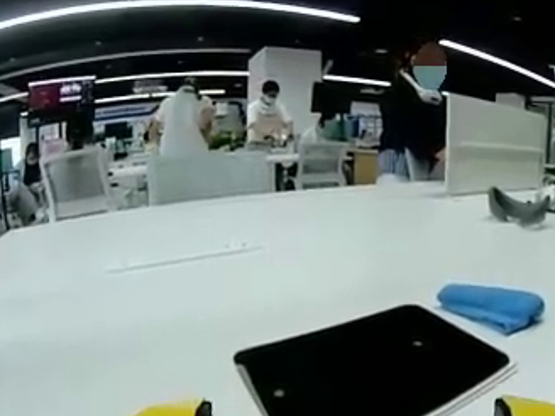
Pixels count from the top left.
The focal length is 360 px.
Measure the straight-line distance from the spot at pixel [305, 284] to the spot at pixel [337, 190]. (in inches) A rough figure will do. About 35 inches.
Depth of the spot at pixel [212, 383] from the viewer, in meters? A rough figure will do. The depth is 0.29 meters.
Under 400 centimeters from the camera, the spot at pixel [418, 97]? Yes.
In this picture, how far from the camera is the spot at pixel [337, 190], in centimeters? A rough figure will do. It's roughly 135 centimeters from the lens.
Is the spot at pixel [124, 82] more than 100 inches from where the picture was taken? Yes.
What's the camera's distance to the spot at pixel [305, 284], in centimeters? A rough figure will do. It's 50 centimeters away.
